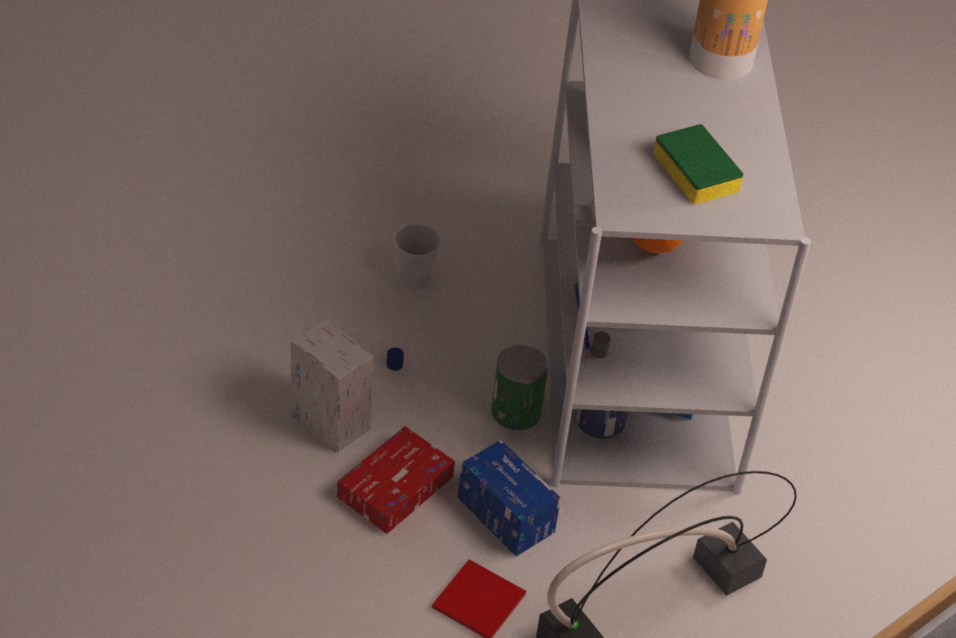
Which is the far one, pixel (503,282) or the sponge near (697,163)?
pixel (503,282)
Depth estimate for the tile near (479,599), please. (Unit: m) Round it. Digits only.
2.5
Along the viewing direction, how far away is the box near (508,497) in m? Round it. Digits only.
2.6
